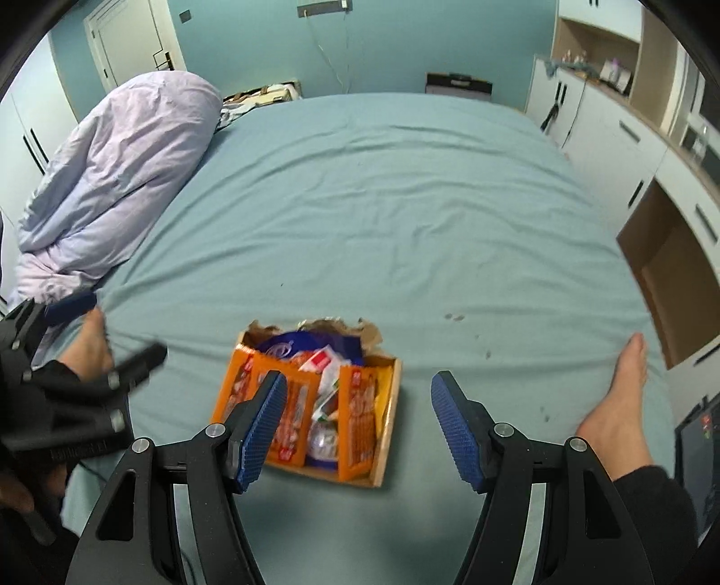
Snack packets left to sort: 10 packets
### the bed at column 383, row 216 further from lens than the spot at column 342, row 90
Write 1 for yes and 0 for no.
0

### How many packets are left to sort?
There are 10 packets left to sort.

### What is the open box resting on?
It is resting on a bed covered with a blue-green sheet.

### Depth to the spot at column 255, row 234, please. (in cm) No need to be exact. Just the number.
51

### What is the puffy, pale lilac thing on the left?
It is a bunched-up quilt or duvet.

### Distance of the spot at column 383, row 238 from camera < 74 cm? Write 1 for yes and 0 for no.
1

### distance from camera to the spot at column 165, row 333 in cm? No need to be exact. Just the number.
40

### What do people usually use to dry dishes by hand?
A dish towel

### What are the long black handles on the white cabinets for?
They are used for pulling the cabinet doors and drawers open.

